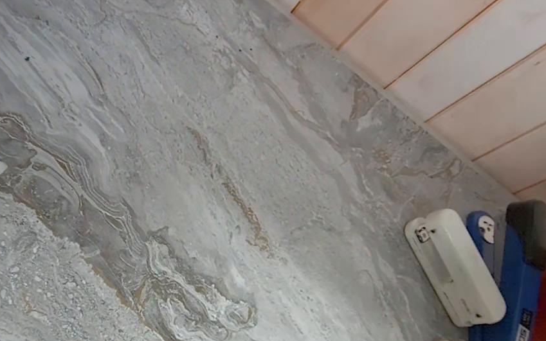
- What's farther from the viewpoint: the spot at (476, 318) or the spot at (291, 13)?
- Comparing the spot at (476, 318) with the spot at (291, 13), the object at greater depth is the spot at (291, 13).
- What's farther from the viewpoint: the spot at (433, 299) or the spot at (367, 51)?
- Comparing the spot at (433, 299) with the spot at (367, 51), the object at greater depth is the spot at (367, 51).
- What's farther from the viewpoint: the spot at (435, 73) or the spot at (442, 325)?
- Comparing the spot at (435, 73) with the spot at (442, 325), the object at greater depth is the spot at (435, 73).
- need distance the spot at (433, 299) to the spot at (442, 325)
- A straight line from the spot at (433, 299) to the spot at (442, 325) would be 2.4 centimeters long.
